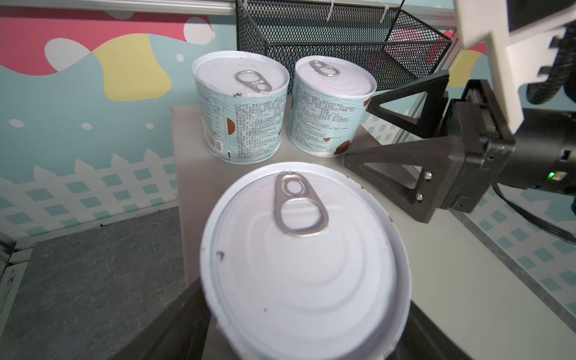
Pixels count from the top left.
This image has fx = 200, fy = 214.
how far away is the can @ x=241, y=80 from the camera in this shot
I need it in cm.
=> It's about 15.0 cm away.
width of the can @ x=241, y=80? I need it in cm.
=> About 6.4 cm.
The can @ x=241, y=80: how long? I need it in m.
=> It comes to about 0.093 m.
